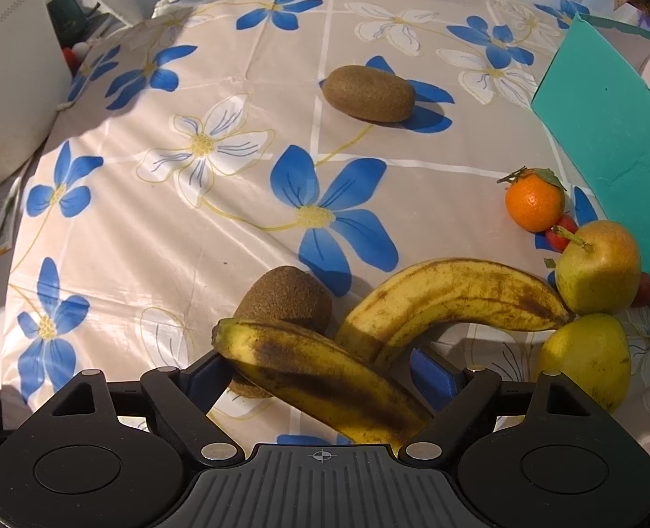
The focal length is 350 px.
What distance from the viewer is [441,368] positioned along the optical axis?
114 millimetres

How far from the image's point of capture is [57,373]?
186 millimetres

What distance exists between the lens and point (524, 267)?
0.668 feet

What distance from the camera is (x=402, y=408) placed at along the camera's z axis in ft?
0.451

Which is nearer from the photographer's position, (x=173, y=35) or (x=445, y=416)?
(x=445, y=416)

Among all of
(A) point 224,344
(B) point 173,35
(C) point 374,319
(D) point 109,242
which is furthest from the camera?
(B) point 173,35

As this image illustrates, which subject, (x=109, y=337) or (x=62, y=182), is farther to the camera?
(x=62, y=182)

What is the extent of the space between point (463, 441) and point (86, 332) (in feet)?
0.775

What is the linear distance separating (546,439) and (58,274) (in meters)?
0.301

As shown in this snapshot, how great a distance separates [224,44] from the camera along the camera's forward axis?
293mm

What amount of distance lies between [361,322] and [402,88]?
16.4 centimetres

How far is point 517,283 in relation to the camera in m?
0.166

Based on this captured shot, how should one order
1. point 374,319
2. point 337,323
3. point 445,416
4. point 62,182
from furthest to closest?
point 62,182, point 337,323, point 374,319, point 445,416

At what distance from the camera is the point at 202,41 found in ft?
0.984

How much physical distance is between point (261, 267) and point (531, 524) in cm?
19.1

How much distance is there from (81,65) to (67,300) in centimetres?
33.5

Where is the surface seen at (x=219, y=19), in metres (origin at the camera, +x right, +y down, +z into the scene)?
(-0.121, -0.283, 0.315)

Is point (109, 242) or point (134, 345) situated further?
point (109, 242)

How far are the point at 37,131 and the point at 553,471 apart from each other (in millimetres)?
466

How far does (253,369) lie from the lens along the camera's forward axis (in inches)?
5.14

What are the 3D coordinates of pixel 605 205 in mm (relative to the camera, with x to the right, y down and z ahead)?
(227, -48, 211)

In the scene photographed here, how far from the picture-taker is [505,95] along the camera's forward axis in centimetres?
25.8

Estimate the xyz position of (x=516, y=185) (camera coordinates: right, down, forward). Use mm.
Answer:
(122, -50, 193)
